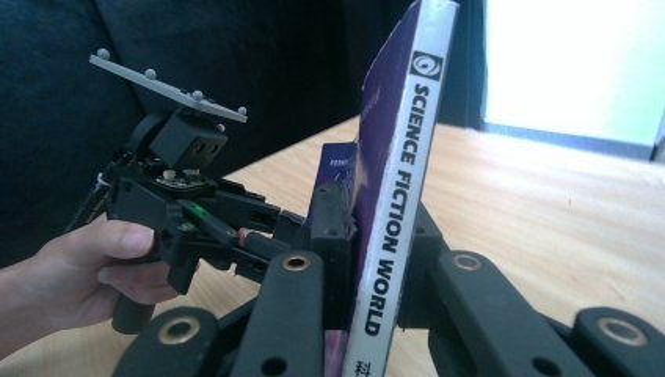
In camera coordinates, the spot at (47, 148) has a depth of 93 cm.
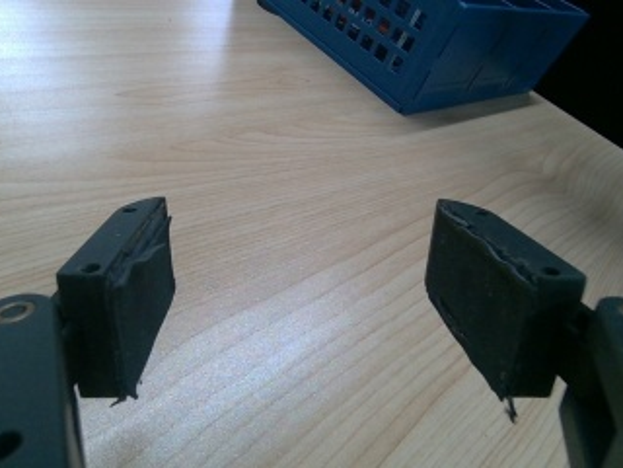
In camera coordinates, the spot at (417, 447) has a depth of 16 cm.
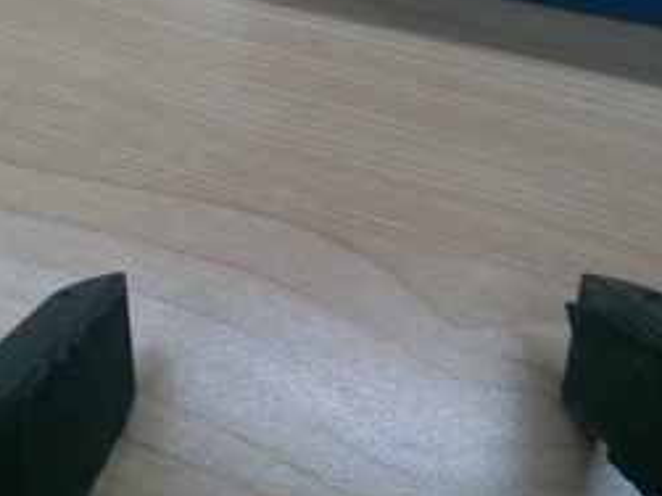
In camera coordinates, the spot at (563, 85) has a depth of 14 cm.
